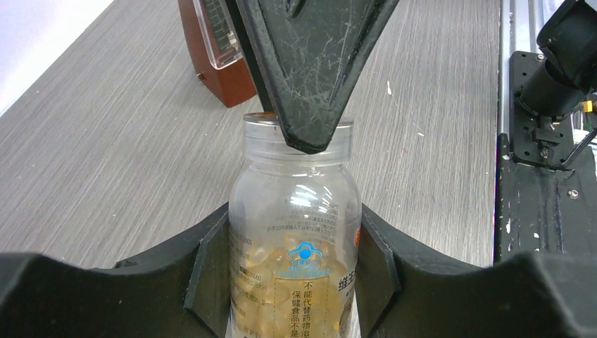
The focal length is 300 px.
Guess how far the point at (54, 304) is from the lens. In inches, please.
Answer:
About 1.5 inches.
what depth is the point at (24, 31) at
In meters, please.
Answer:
About 0.484 meters.
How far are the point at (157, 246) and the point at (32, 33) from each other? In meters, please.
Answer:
About 0.617 meters.
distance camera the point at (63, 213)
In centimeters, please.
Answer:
About 37.6 centimeters.
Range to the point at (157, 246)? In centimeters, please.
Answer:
About 8.9 centimeters.
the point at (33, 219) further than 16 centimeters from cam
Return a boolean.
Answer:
True
